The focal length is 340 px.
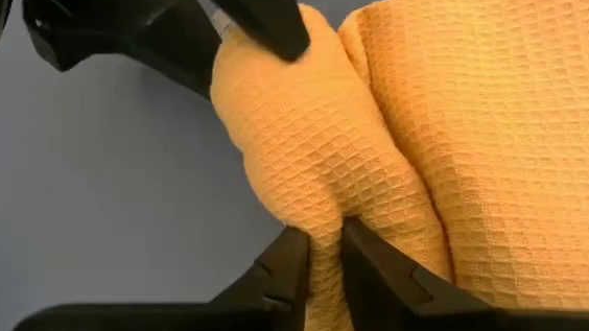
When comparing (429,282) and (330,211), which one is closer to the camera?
(429,282)

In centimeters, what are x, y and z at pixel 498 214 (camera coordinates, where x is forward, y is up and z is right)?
(8.1, -1.2, 5.0)

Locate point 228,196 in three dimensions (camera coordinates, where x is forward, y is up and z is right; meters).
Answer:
(0.133, -0.012, -0.026)

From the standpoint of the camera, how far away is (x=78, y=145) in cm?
16.4

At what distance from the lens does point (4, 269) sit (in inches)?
6.76

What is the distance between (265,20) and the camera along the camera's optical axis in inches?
3.46

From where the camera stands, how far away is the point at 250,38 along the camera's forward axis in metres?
0.098

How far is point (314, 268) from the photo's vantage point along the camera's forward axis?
9.1cm

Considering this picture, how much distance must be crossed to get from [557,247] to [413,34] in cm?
6.4

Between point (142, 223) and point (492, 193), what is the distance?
0.132m

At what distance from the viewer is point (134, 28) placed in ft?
0.395

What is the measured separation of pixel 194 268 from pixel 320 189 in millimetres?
72

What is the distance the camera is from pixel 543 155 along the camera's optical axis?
0.272ft

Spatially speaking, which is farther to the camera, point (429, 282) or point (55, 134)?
point (55, 134)

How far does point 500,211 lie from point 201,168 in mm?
106

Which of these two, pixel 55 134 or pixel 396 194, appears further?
pixel 55 134

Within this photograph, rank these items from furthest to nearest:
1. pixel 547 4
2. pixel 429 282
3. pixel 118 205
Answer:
pixel 118 205 > pixel 547 4 > pixel 429 282

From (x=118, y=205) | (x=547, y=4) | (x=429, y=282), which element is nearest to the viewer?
(x=429, y=282)

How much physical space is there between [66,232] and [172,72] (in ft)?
0.321

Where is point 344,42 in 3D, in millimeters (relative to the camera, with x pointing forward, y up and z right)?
(106, 38, 15)

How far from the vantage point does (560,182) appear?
0.081m

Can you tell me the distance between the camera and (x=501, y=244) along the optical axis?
0.079 meters

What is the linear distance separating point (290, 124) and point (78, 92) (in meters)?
0.134
